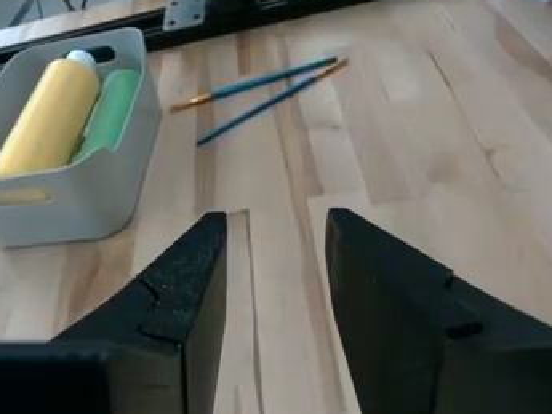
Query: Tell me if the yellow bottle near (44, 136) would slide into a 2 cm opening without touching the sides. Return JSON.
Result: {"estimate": false}
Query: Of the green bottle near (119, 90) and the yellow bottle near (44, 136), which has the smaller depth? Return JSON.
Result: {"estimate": "yellow bottle"}
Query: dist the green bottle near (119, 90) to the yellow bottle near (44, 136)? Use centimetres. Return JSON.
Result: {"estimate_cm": 9.1}
